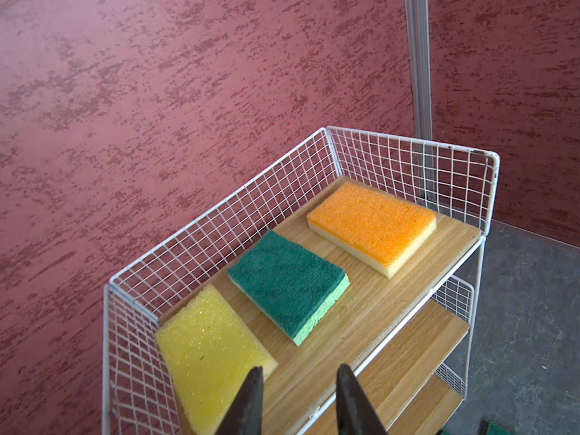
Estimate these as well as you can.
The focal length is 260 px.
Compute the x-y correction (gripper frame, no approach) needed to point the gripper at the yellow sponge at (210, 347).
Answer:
7.2 cm left, 9.3 cm down
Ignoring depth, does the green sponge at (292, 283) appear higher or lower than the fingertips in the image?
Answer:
higher
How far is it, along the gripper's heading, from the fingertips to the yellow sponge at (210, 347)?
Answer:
roughly 9.5 cm
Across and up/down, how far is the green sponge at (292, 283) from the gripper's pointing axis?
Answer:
0.3 cm left, 5.9 cm down
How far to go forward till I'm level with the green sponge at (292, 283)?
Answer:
roughly 13.2 cm
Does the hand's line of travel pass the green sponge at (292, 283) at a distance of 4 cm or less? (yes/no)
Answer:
no
